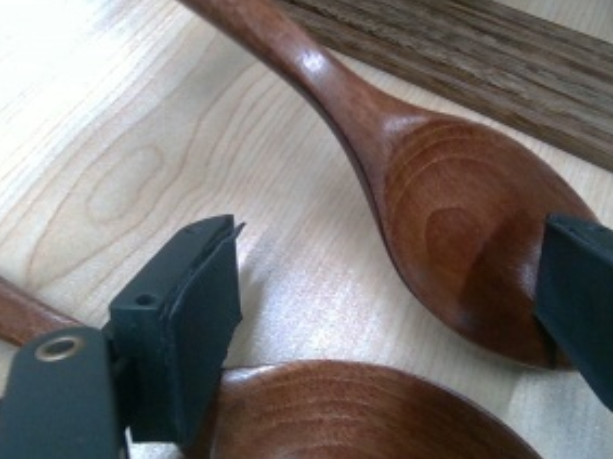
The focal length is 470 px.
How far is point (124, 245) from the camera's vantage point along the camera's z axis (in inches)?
4.51

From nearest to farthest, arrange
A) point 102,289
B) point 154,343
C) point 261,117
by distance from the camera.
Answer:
point 154,343 → point 102,289 → point 261,117

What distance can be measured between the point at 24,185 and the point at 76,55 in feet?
0.150

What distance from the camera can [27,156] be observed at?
127 millimetres

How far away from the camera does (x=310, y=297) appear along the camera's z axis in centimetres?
10.8

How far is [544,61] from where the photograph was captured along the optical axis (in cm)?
13.3

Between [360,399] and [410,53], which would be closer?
[360,399]

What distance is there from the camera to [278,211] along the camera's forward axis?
4.66 inches

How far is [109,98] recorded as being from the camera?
0.444ft

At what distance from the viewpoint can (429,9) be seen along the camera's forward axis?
14.4 centimetres

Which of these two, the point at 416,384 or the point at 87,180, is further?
the point at 87,180

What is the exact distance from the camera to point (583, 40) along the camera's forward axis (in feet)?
0.449

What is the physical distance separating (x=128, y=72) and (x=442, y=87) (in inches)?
3.60

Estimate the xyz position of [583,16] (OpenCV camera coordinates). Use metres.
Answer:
(0.093, -0.072, 0.150)

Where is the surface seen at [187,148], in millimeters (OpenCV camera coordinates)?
(-32, -22, 128)

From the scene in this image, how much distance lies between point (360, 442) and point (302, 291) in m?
0.035

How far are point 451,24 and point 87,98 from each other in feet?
0.359

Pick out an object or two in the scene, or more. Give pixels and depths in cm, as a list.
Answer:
- slatted dark wood strip (484, 48): 13.6 cm
